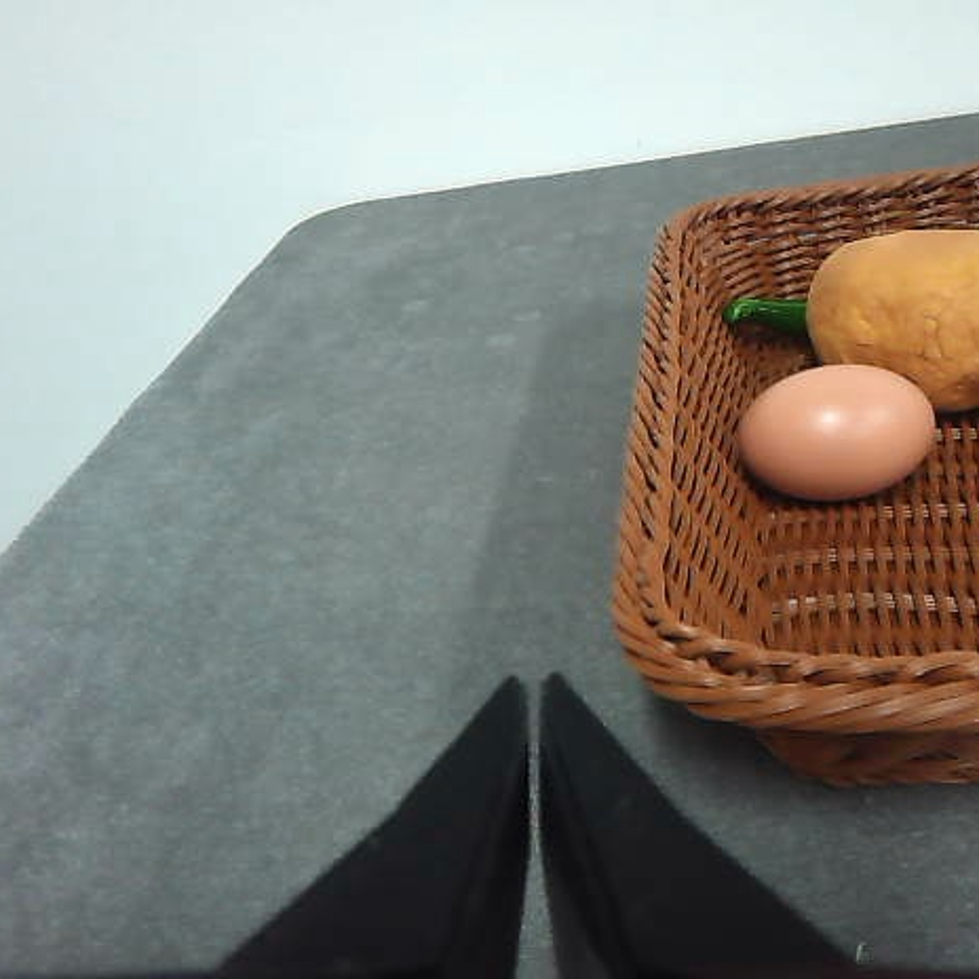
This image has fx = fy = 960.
10cm wide hole, the pale pinkish fruit at pixel x=838, y=431 pass or not
Reply YES or NO.
Answer: YES
Please identify which of the orange-brown round fruit at pixel x=950, y=319 and the wicker basket at pixel x=690, y=644 is nearest the camera.
Answer: wicker basket
